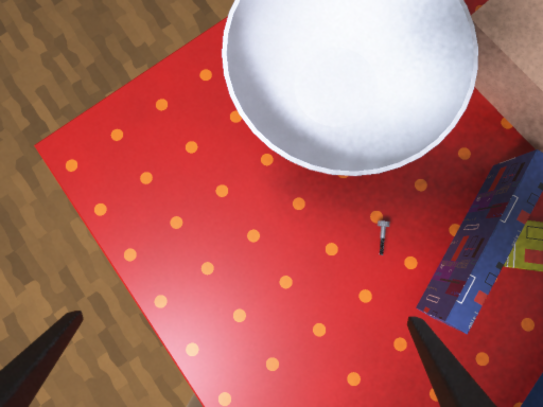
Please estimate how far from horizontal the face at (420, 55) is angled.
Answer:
48 deg.
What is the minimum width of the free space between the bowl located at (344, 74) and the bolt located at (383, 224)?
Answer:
0.048 m.
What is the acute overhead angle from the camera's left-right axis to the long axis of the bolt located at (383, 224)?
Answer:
84 deg.
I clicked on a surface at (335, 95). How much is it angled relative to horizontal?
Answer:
0 deg.
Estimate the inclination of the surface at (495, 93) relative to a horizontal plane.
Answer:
90 deg.
